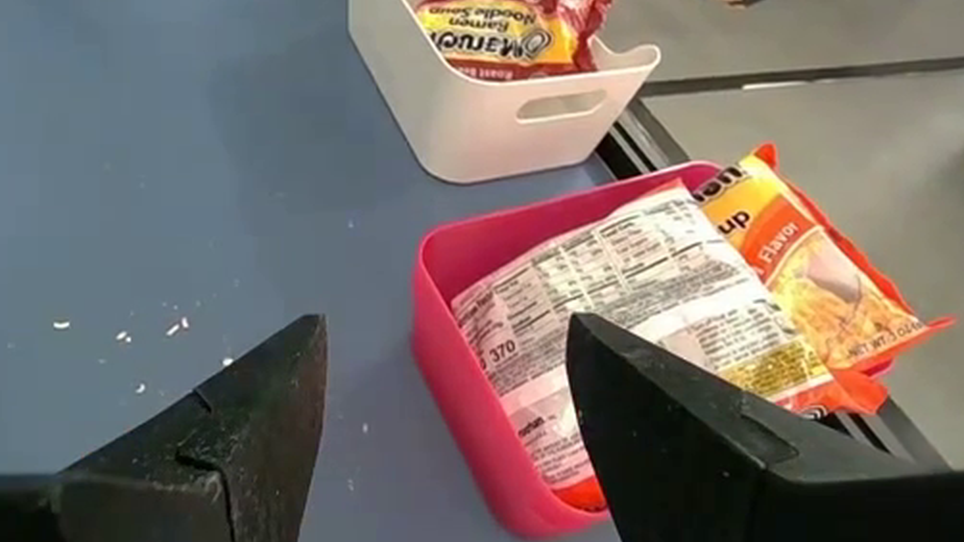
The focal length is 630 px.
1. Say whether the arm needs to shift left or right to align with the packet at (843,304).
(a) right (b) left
(a) right
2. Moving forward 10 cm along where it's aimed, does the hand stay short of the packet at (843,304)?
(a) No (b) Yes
(b) Yes
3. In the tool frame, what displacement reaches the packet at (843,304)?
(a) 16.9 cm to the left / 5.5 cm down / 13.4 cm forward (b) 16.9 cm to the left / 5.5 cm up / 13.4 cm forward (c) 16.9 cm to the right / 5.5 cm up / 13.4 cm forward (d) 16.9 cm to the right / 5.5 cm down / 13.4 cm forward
(d) 16.9 cm to the right / 5.5 cm down / 13.4 cm forward
